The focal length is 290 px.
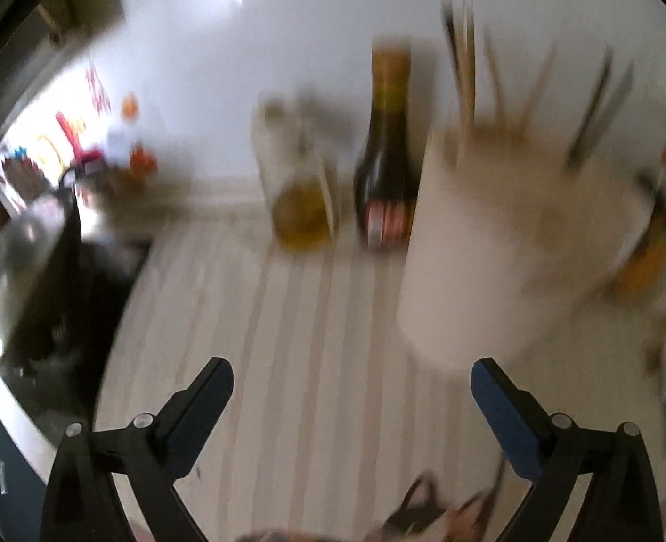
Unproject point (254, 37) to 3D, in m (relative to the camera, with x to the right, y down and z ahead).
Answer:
(-0.082, -0.228, 0.208)

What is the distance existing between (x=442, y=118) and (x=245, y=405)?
0.36 meters

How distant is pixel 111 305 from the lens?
1.125ft

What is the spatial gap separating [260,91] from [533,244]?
293 mm

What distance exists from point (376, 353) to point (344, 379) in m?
0.04

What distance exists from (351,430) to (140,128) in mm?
457

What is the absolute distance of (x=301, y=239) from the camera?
0.34 meters

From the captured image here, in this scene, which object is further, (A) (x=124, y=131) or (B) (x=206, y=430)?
(A) (x=124, y=131)

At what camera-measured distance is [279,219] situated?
0.32m

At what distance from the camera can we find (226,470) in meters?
0.22

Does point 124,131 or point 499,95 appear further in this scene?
point 124,131

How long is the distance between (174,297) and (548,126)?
1.651ft

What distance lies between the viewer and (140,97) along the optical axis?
0.26m

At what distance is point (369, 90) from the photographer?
0.25m

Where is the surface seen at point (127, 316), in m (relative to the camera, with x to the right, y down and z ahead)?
(-0.295, 0.063, 0.332)

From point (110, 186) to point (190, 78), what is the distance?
0.30 m

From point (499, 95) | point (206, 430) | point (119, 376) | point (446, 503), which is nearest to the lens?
point (206, 430)

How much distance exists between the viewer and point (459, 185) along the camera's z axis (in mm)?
125

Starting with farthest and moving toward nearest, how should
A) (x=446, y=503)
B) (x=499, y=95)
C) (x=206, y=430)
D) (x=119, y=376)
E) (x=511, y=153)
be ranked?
(x=119, y=376) > (x=499, y=95) > (x=446, y=503) > (x=511, y=153) > (x=206, y=430)

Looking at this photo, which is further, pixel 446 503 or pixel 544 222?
pixel 446 503

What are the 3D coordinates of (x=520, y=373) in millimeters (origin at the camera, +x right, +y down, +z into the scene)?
(196, 109, 244)

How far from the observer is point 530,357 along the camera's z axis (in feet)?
0.82

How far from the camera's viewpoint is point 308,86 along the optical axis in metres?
0.25
